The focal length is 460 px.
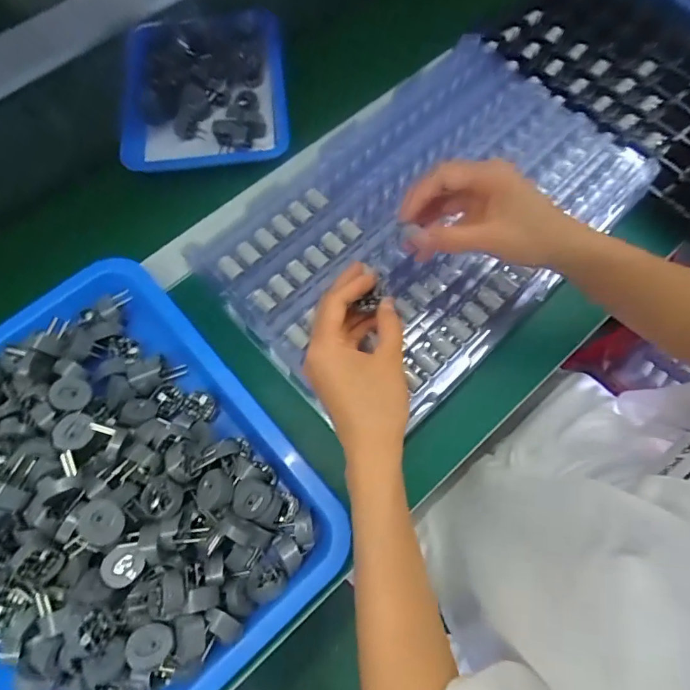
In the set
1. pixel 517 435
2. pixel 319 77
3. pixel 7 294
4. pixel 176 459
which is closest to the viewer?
pixel 176 459

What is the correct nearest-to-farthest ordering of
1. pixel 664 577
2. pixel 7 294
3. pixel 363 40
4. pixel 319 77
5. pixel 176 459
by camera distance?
pixel 664 577, pixel 176 459, pixel 363 40, pixel 319 77, pixel 7 294

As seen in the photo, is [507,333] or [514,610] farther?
[507,333]

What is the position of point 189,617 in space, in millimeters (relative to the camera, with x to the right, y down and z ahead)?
(-105, 183, 313)

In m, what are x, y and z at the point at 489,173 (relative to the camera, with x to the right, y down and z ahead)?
(0.100, -0.118, 0.319)

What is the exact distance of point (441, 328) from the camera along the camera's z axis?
1.252 feet

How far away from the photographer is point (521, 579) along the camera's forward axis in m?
0.28

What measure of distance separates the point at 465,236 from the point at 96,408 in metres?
0.32

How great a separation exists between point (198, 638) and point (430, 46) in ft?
2.96

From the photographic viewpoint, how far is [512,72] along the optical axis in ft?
1.55

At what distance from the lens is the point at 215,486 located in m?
0.34

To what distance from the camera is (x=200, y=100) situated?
50.3cm

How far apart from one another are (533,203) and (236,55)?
39.0 centimetres

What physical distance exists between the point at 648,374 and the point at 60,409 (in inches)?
25.38

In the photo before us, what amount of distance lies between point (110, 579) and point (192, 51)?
0.53 meters

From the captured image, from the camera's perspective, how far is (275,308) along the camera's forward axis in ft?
1.26

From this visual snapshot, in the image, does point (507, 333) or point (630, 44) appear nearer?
point (507, 333)

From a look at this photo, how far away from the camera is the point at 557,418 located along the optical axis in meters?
0.50

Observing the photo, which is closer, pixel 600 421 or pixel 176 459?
pixel 176 459

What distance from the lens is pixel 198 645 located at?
31.1 cm

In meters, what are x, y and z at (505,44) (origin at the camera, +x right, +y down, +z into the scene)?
(0.176, -0.329, 0.507)

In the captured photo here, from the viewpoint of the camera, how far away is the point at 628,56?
498mm

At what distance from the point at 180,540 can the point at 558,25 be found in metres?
0.64
